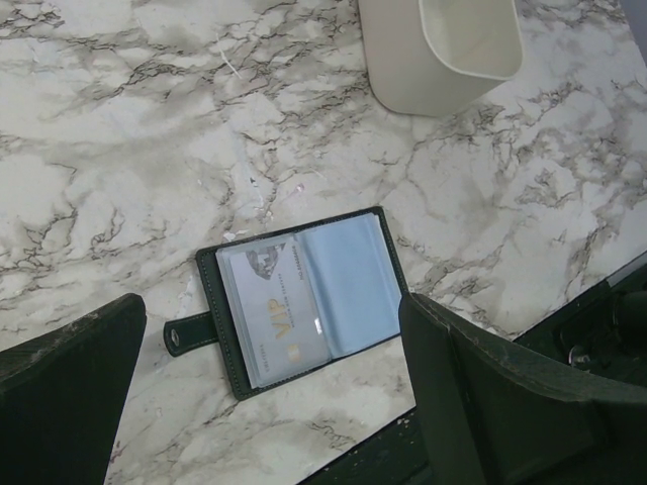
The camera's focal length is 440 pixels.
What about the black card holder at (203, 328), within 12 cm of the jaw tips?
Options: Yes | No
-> No
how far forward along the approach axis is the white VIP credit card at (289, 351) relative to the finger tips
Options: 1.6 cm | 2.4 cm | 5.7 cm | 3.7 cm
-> 5.7 cm
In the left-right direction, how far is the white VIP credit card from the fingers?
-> right by 0.4 cm
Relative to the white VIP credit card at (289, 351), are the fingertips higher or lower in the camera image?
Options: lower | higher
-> higher
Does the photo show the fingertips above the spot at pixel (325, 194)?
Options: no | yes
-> no
